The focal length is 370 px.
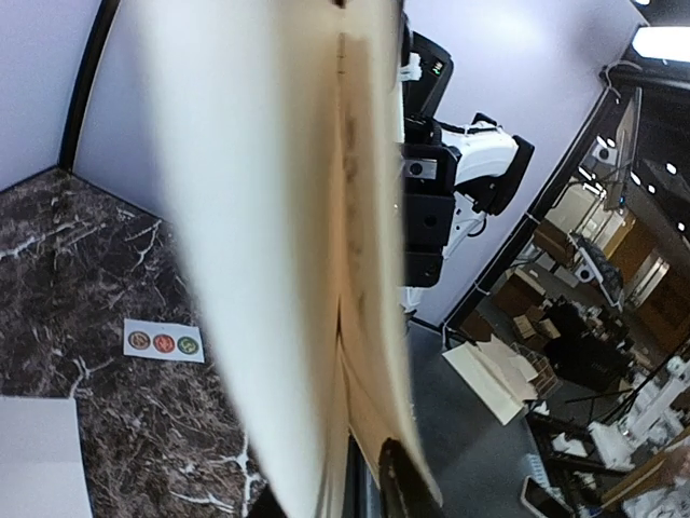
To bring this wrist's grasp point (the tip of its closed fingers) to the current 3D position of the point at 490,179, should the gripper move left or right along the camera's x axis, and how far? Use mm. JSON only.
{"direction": "right", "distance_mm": 204}

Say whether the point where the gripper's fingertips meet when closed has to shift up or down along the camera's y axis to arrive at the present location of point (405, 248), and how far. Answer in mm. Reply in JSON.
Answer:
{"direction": "up", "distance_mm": 60}

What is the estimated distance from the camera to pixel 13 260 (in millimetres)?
412

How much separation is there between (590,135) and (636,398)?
2903mm

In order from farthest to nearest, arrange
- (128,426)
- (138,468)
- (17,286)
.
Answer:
(17,286) → (128,426) → (138,468)

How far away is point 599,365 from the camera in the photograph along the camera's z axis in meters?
2.930

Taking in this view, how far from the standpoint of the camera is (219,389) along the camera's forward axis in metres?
0.459

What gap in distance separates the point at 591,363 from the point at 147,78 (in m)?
3.927

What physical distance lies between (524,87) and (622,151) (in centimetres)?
23.3

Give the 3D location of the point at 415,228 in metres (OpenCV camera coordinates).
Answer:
(0.039, -0.016, 0.180)

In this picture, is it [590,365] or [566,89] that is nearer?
[566,89]

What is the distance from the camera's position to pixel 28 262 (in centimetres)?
42.8

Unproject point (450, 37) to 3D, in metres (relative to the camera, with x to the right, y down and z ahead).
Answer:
(0.211, -0.412, 0.579)

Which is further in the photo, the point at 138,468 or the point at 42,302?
the point at 42,302

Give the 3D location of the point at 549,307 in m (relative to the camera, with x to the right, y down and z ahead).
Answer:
(2.207, 0.483, 3.381)

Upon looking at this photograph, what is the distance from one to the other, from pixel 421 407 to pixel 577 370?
10.881ft

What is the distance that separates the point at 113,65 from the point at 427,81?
0.731 metres

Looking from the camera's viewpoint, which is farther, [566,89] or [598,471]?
[598,471]

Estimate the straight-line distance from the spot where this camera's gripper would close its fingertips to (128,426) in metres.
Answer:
0.373

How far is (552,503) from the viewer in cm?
51.9

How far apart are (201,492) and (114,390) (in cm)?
15.9

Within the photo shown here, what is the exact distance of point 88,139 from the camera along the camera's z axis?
69.3cm

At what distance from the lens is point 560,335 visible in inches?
121.16

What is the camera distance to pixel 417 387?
0.660m

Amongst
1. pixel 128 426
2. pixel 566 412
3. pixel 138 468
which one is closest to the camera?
pixel 138 468

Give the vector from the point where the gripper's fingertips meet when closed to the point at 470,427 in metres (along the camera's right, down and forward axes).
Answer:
(0.256, 0.267, 0.538)

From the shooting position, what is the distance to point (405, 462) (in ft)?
0.256
